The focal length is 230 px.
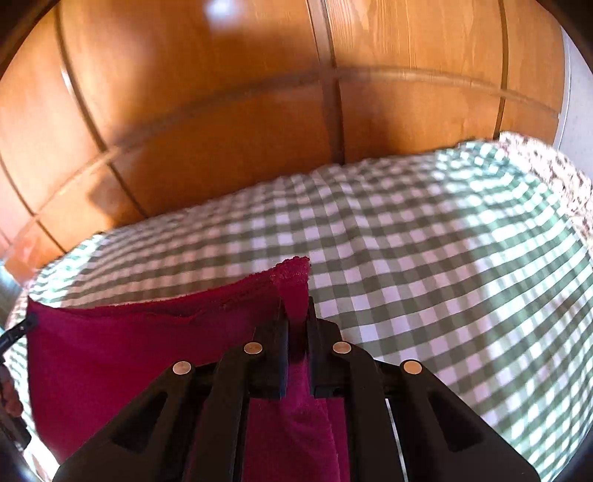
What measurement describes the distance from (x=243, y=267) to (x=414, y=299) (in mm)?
173

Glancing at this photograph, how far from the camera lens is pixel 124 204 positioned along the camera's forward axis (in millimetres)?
368

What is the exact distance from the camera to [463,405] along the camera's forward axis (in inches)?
1.70

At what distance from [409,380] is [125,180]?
19.03 inches

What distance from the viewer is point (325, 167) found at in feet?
1.13

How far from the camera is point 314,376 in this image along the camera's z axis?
0.07 metres

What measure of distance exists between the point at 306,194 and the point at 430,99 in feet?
0.94

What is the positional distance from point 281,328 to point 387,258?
15.6 centimetres

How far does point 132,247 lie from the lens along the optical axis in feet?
1.03

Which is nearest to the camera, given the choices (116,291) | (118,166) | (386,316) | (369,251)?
(386,316)

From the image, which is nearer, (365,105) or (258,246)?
(258,246)

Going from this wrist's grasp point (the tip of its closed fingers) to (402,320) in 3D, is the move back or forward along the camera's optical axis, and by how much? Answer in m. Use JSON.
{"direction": "forward", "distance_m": 0.042}

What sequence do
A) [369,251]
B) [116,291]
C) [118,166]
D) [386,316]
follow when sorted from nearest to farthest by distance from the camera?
[386,316] < [369,251] < [116,291] < [118,166]

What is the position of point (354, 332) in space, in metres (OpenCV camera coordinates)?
(0.047, 0.067, 0.174)

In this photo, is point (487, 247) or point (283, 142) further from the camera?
point (283, 142)

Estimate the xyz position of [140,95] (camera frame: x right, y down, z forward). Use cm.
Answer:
(-23.7, -23.4, 22.6)

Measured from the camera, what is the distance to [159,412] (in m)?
0.05

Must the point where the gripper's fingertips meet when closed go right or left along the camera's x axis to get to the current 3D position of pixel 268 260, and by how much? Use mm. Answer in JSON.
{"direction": "left", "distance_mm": 30}

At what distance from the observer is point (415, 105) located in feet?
0.96

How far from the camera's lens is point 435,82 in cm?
25.4

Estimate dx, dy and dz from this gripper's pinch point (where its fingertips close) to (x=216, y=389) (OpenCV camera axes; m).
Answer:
(-0.024, 0.004, -0.075)

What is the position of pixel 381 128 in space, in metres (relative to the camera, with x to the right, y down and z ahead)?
(0.143, -0.203, 0.328)

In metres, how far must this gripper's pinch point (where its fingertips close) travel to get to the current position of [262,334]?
0.05

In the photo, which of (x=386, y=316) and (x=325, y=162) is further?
(x=325, y=162)

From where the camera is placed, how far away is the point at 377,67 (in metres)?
0.25

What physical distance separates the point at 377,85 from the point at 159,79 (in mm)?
327

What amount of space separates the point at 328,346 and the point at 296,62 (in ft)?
1.10
